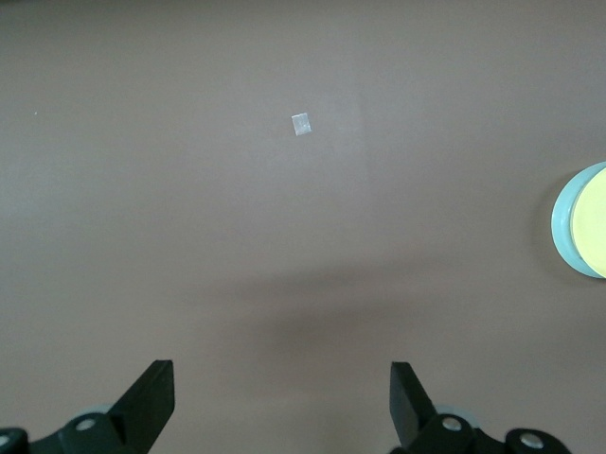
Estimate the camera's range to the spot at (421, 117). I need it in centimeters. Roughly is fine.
54cm.
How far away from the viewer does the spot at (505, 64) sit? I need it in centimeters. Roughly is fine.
The camera is 53cm from the spot at (505, 64).
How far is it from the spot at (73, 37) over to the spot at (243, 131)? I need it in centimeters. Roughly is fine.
Roughly 29cm.
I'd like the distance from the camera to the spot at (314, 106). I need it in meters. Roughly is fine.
Its depth is about 0.55m.
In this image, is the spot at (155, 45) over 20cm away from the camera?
yes
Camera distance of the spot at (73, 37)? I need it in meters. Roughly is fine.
The camera is 0.55m from the spot at (73, 37).
